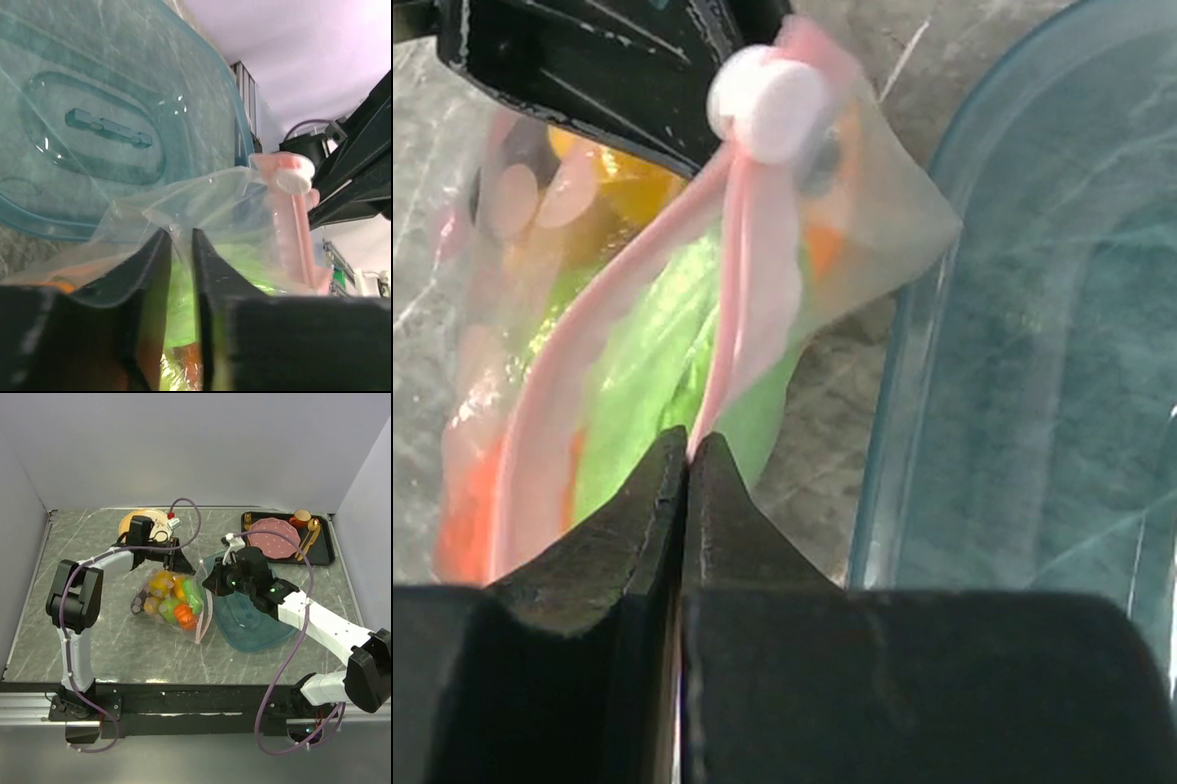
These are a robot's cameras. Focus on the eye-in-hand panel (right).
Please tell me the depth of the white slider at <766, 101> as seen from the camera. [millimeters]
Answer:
Close to 114 millimeters.
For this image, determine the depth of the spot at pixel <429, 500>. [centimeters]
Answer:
Close to 40 centimeters.
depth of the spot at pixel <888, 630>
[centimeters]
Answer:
The depth is 3 centimeters.
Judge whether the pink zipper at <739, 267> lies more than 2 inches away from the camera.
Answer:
yes
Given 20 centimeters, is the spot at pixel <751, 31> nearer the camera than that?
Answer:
yes
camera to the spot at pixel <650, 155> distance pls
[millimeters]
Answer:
I'd estimate 173 millimeters.
